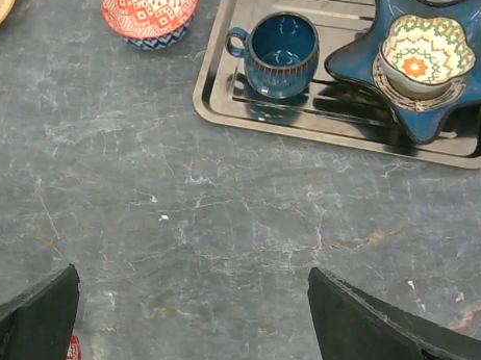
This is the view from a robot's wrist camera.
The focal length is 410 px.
(1) If the gripper moves left in the camera's view, relative to the blue mug is it heading toward it or away from it?
[A] toward it
[B] away from it
Solution: B
(2) Would tapping the tray at pixel (337, 114) from the left move it closer to the middle of the image?
[A] no
[B] yes
Solution: A
(3) Which thirds line could the tray at pixel (337, 114) reach without crossing the centre of the frame: left or right?
[A] right
[B] left
Solution: A
